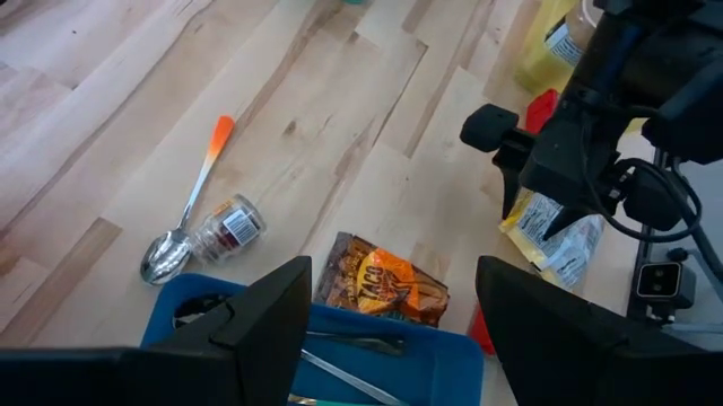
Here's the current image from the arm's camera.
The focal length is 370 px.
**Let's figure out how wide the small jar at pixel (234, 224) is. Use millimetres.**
37 mm

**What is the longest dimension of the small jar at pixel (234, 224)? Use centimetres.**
6.0 cm

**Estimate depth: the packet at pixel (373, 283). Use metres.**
0.344 m

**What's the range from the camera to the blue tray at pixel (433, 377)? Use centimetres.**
34.7 cm

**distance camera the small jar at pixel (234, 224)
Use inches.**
11.7 in

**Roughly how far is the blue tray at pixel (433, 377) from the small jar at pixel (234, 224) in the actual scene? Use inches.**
9.1 in

